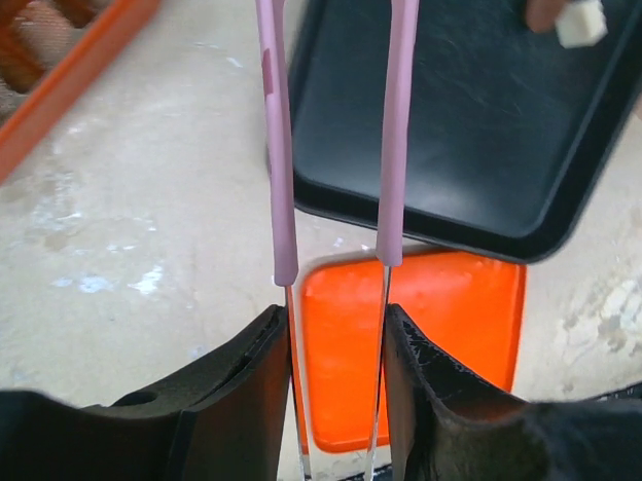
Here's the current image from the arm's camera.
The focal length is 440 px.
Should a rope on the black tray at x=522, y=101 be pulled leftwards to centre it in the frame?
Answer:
Yes
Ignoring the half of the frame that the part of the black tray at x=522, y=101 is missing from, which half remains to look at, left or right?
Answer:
Right
